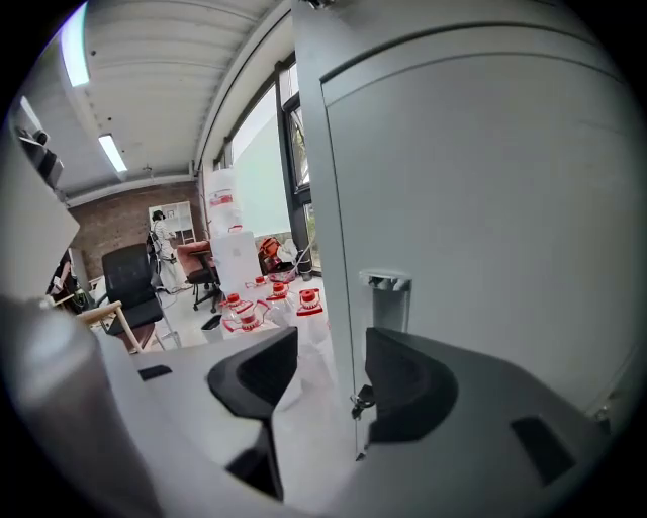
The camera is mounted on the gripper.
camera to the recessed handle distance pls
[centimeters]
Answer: 11.1
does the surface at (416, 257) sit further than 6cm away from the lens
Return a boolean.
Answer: True
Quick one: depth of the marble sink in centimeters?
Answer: No marble sink visible
